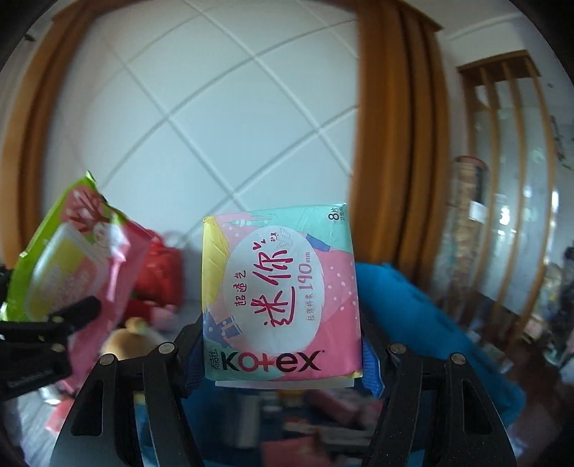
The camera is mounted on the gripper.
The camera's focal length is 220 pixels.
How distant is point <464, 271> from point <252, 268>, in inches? approximately 48.1 inches
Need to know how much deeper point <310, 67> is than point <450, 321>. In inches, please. approximately 16.1 inches
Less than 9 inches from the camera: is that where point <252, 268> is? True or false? true
